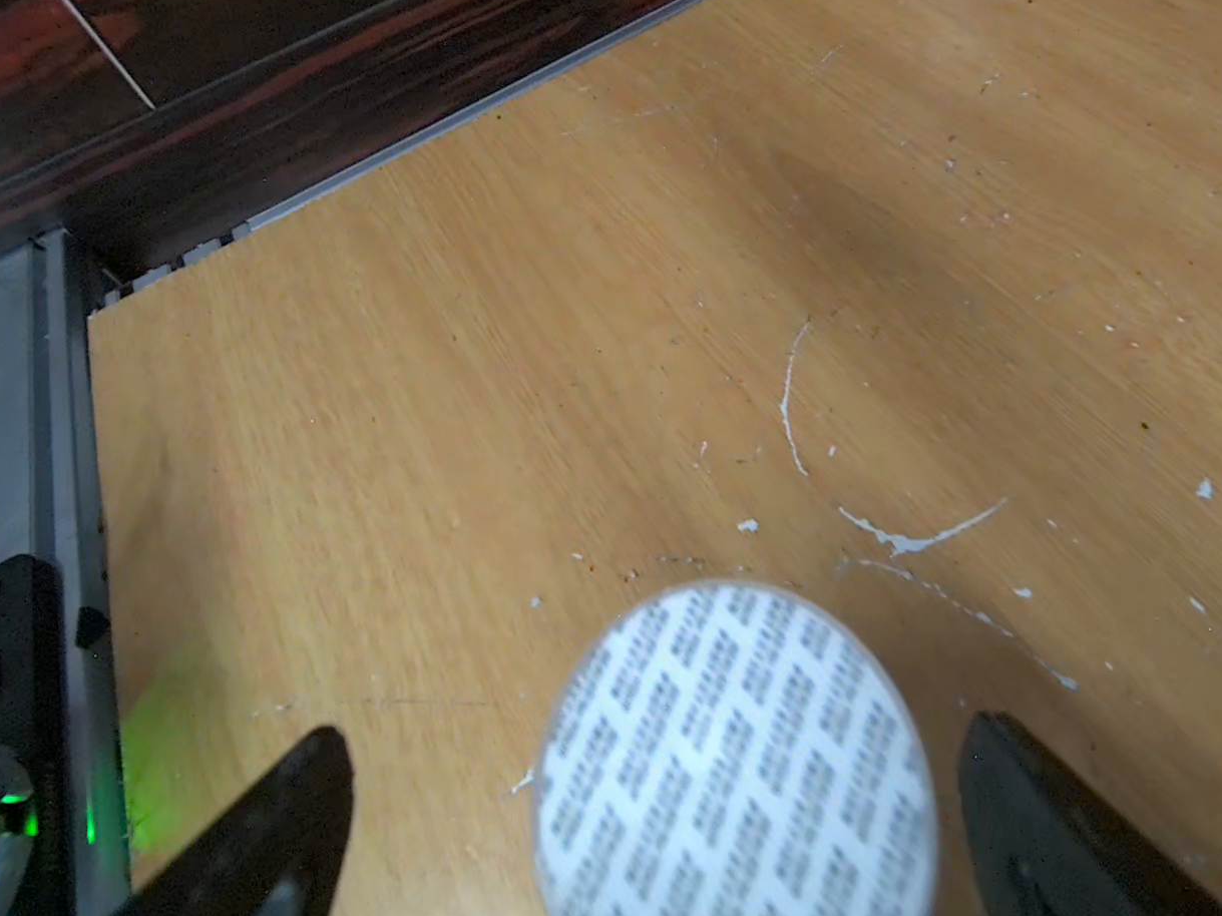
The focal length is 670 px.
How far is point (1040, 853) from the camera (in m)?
0.081
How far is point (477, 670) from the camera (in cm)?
22.5
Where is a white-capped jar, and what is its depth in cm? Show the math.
Position in the image: (734, 779)
Opposite edges: (532, 782), (930, 782)
Span in pixels = 930 − 532 = 398 px
Physical span ≈ 5.4 cm
Distance = focal length × physical span ÷ span in pixels = 670 × 5.4 ÷ 398 = 9.1 cm
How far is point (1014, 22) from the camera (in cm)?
36.8
